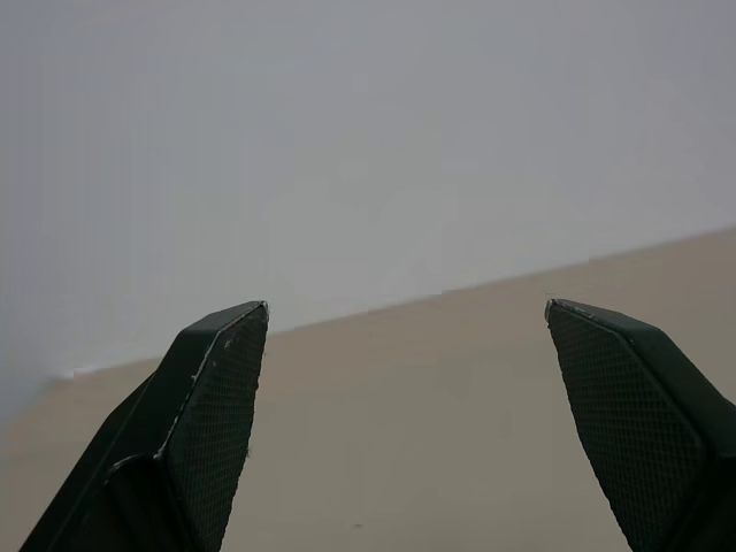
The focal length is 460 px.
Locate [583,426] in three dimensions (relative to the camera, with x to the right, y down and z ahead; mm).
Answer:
(42, 29, 89)

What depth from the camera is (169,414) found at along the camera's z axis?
2.38 inches

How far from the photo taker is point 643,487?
6.9 cm

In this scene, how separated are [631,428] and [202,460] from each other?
0.218 feet

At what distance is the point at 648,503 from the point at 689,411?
0.018 m

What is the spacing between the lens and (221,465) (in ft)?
0.241

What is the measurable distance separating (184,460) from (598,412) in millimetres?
70

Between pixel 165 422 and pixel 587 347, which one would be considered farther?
pixel 587 347

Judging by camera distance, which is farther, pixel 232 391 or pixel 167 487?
pixel 232 391

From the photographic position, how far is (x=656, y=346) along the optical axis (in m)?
0.072

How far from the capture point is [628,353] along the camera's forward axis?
72 millimetres

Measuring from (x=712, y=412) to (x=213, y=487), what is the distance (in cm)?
7.3

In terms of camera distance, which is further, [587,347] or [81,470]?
[587,347]

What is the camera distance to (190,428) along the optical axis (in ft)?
0.205

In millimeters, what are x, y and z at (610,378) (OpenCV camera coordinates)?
(41, 17, 77)

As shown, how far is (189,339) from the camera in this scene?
0.074 metres

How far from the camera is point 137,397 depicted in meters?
0.065

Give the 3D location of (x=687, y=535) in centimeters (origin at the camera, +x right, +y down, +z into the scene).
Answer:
(4.3, 3.5, 6.2)

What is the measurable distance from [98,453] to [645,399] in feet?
0.256

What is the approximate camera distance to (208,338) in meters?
0.074
